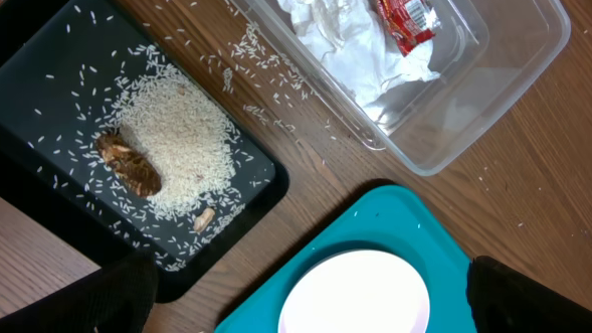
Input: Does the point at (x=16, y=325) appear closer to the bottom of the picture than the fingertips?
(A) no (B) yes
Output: B
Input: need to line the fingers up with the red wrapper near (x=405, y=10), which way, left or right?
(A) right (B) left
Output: A
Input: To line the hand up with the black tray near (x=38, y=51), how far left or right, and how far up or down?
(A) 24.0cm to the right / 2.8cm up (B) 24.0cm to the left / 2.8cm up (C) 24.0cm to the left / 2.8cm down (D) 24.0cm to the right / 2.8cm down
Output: B
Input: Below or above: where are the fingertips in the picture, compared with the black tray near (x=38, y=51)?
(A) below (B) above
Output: A
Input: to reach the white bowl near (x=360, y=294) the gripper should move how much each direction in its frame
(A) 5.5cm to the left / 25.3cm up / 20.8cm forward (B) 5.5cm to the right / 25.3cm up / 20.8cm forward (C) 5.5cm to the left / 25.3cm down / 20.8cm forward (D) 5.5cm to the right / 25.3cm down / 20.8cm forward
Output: D
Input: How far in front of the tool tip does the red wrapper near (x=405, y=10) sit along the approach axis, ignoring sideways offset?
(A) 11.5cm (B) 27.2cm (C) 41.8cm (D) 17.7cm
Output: B
